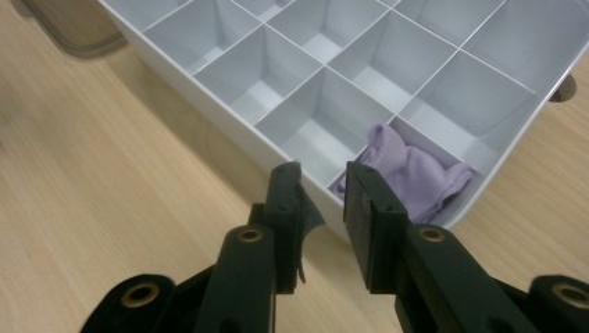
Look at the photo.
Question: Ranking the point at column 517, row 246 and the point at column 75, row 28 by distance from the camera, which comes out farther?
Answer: point at column 75, row 28

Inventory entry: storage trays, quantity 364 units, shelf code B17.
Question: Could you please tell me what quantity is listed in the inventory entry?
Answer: 364 units

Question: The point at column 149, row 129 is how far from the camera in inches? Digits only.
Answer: 10.1

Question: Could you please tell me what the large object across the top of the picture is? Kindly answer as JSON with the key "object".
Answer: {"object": "divided tray"}

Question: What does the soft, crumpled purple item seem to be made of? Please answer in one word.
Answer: Fabric

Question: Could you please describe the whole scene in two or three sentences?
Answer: A pale, open tray divided into many compartments sits on a light wood-grain surface. A crumpled lilac piece of fabric rests in the compartment at its nearest corner, and the other compartments in view look empty. The black jaws of a gripper reach in from the bottom of the picture.

